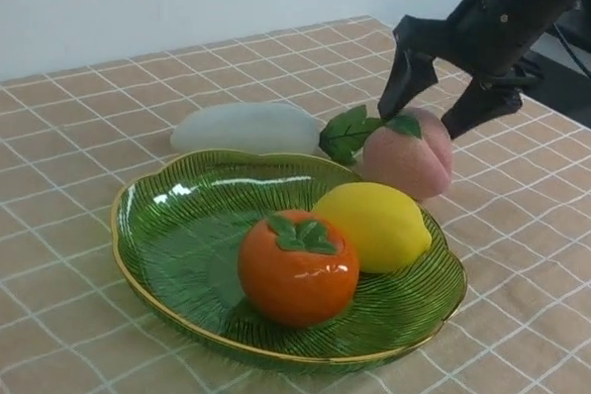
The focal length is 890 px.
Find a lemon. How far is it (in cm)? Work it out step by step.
Position in the image: (371, 211)
Opposite edges: (345, 184), (410, 263)
Apparent span = sqrt((410 - 345)^2 + (263 - 184)^2) = 102 px
Physical span ≈ 7.4 cm
Distance from the camera = focal length * physical span / apparent span = 890 * 7.4 / 102 = 64.6 cm
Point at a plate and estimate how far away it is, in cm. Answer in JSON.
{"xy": [187, 211], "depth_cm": 67.1}
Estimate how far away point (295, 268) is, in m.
0.560
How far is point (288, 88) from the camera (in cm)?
94.8
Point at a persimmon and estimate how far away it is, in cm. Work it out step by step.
Position in the image: (297, 255)
Opposite edges: (243, 241), (351, 299)
Apparent span = sqrt((351 - 243)^2 + (299 - 241)^2) = 123 px
Physical span ≈ 8.0 cm
Distance from the camera = focal length * physical span / apparent span = 890 * 8.0 / 123 = 57.9 cm
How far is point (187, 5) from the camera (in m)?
0.940
